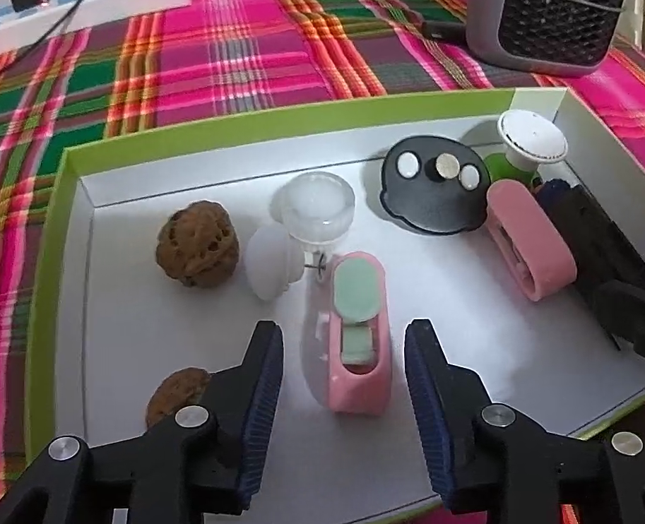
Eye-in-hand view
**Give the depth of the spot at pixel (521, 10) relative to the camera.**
21.3 cm

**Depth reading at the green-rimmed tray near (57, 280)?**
12.7 cm

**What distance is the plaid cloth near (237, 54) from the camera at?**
25.0 cm

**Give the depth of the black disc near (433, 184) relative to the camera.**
16.6 cm

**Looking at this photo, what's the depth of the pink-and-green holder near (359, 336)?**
12.5 cm

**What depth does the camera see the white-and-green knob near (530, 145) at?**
16.0 cm

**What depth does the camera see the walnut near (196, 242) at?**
13.8 cm

